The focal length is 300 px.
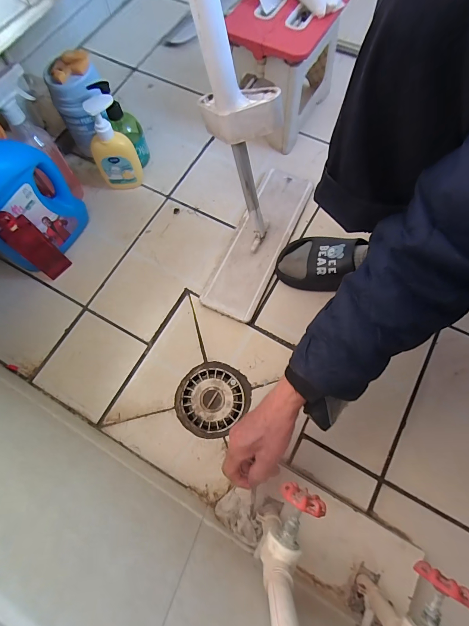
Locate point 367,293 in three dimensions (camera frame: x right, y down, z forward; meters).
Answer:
(0.145, -0.020, 0.335)

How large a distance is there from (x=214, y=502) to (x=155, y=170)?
688mm

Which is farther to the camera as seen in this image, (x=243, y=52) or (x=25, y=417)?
(x=243, y=52)

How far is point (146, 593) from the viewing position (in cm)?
19.1

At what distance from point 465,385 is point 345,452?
0.24m

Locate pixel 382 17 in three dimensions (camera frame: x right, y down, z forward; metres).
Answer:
(0.105, -0.208, 0.229)

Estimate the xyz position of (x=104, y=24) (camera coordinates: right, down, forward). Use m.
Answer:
(-0.381, -0.832, 0.900)

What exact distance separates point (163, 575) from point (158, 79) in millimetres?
985

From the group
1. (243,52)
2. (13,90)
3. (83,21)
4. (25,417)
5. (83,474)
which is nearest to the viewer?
(83,474)

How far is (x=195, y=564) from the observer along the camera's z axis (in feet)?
0.87

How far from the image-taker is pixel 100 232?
63.0cm

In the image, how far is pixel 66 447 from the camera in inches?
14.29

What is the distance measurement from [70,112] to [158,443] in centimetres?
66.3

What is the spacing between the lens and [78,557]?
0.19m

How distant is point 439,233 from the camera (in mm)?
274

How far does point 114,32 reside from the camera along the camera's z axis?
948 mm

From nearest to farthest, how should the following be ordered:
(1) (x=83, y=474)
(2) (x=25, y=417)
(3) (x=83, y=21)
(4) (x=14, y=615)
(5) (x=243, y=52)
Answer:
(4) (x=14, y=615) → (1) (x=83, y=474) → (2) (x=25, y=417) → (5) (x=243, y=52) → (3) (x=83, y=21)

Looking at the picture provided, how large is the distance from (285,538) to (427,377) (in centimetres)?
38.4

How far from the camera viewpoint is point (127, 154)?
60.3cm

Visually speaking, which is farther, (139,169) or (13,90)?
(139,169)

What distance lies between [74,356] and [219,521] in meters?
0.37

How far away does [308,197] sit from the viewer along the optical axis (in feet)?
2.14

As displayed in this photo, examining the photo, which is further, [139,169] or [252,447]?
[139,169]
